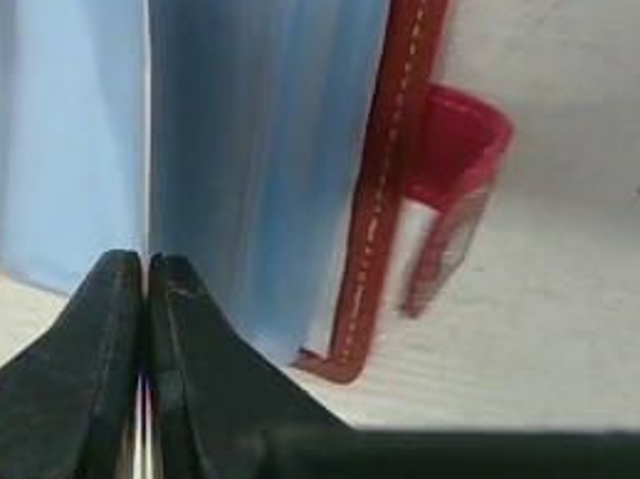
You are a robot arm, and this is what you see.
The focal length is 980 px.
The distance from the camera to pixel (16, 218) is 19.2 centimeters.
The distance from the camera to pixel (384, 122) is 16.8 centimeters.
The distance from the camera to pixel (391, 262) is 18.2 centimeters.
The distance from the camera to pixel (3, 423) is 8.0 centimeters.
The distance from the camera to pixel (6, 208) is 19.3 centimeters.
